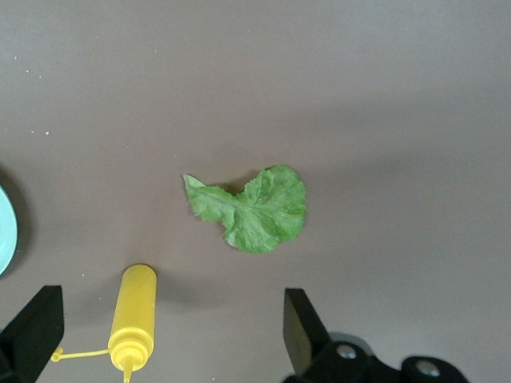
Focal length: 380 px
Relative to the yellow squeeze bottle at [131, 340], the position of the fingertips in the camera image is higher.
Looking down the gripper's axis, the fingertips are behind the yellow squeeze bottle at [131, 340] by 20.6 centimetres.
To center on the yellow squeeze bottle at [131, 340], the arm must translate left.
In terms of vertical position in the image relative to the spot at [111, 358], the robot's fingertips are further up.
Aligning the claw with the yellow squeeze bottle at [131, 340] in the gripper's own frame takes 5.9 centimetres to the left and 15.1 centimetres down.
